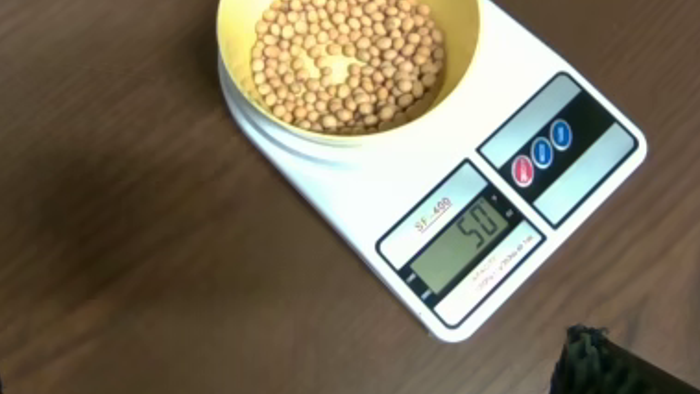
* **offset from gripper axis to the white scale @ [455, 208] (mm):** right 89, then down 82
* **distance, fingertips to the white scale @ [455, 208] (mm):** 224
